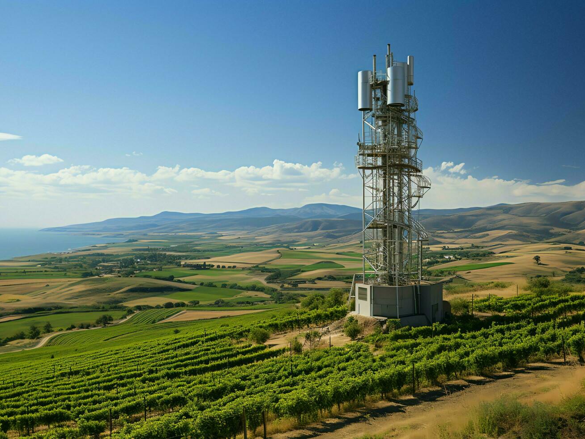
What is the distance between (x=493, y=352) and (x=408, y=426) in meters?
10.0

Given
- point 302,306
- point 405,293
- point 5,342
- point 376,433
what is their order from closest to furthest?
point 376,433, point 405,293, point 302,306, point 5,342

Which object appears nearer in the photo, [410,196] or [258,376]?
[258,376]

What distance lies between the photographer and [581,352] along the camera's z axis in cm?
2517

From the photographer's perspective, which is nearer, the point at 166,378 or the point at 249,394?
the point at 249,394

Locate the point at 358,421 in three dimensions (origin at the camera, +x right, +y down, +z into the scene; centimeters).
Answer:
(317, 974, 1868)

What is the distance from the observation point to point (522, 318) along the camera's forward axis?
115 feet

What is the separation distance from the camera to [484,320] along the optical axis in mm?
35447

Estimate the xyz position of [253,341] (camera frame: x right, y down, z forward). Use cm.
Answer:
(-390, 1201, 3803)

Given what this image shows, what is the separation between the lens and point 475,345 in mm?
26621

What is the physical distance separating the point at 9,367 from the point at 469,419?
167 ft

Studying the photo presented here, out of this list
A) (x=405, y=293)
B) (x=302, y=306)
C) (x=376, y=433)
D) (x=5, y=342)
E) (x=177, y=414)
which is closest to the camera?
(x=376, y=433)

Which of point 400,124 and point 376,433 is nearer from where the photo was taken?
point 376,433

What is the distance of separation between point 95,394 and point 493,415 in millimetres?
25609

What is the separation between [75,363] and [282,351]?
79.8 ft

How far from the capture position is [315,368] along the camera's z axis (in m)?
26.0

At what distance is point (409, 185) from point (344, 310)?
15493 millimetres

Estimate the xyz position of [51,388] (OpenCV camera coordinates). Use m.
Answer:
(-19.58, 13.68, 30.94)

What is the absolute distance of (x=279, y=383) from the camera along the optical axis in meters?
23.5

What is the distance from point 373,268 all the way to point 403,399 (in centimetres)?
1827

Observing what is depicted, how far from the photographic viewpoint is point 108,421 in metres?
22.2

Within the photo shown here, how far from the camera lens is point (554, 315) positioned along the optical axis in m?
37.0

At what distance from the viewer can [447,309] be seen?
38409mm
